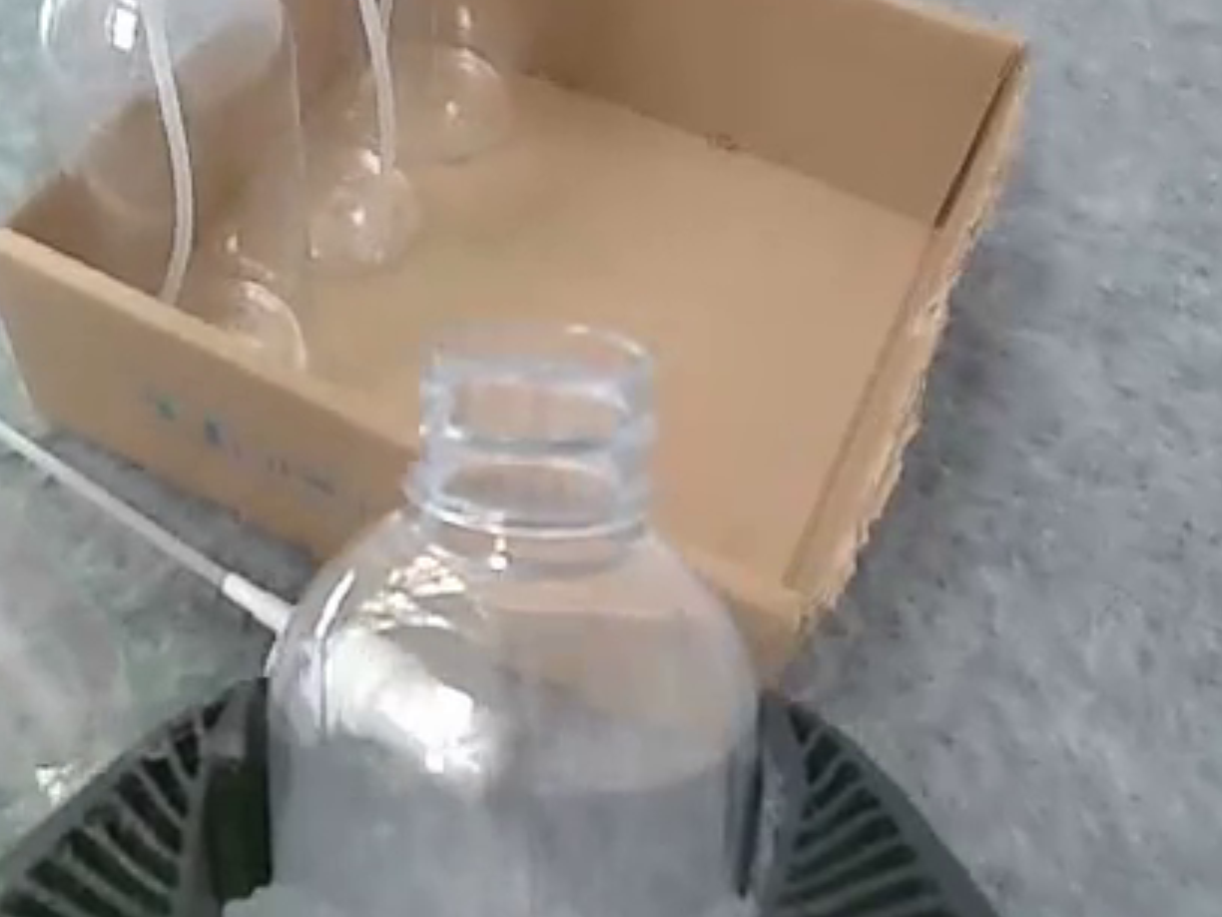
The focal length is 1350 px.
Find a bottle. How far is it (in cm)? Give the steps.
Pixel: (175, 130)
Opposite edges: (44, 64), (292, 46)
Span in pixels = sqrt((292 - 44)^2 + (64 - 46)^2) = 249 px
True span: about 4.3 cm
Depth = focal length * true span / span in pixels = 1350 * 4.3 / 249 = 23.3 cm
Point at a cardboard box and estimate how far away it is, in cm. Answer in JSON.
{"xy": [753, 169], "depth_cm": 31.8}
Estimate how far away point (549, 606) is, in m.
0.12
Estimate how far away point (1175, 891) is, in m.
0.23
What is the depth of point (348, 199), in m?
0.30
